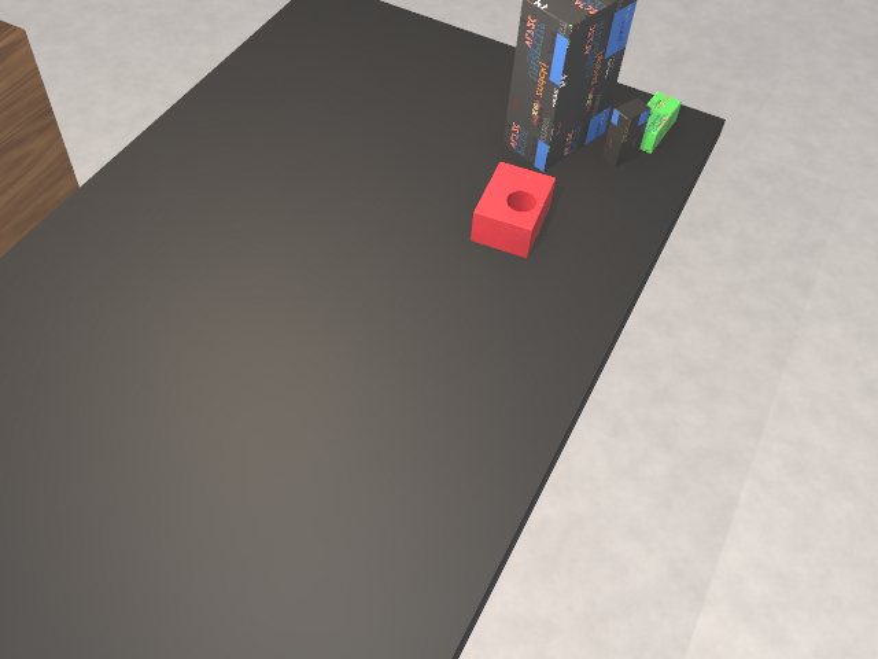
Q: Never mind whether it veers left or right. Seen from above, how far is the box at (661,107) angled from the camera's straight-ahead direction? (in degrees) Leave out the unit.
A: 29
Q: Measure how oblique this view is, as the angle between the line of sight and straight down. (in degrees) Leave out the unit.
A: 38
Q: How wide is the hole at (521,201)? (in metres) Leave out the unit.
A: 0.030
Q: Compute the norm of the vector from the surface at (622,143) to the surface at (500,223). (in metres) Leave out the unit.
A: 0.190
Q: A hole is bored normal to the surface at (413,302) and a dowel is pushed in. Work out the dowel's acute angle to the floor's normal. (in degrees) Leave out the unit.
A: 0
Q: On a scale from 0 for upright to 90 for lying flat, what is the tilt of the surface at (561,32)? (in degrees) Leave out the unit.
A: 0
